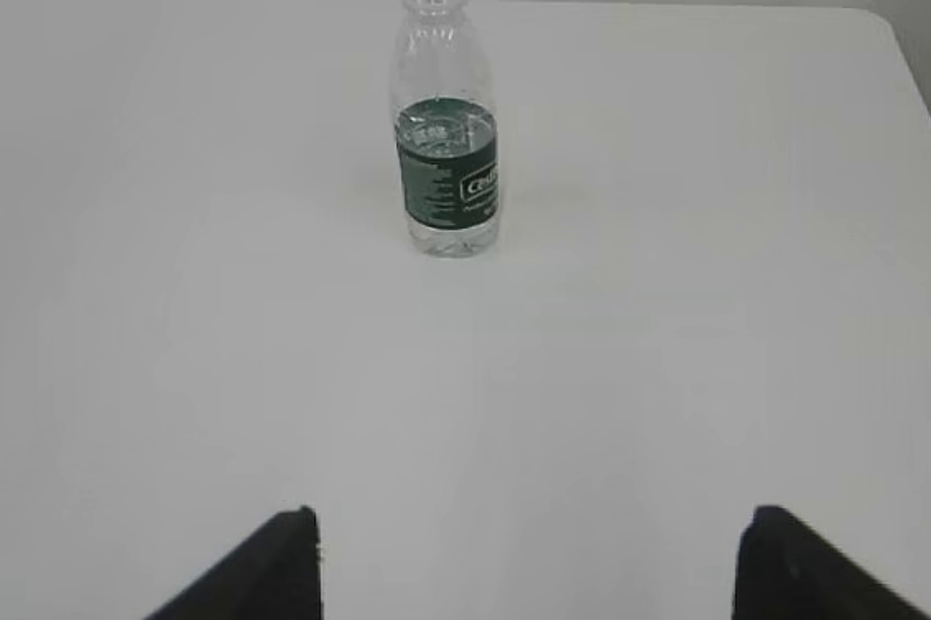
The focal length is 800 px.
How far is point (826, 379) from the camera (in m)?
0.461
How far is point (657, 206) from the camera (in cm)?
55.4
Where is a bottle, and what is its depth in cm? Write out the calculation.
Location: (440, 74)
Opposite edges: (395, 132), (494, 123)
Apparent span = √((494 − 395)² + (132 − 123)²) = 99 px
Physical span ≈ 5.6 cm
Depth = focal length × physical span ÷ apparent span = 800 × 5.6 ÷ 99 = 45.3 cm
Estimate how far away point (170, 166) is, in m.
0.571
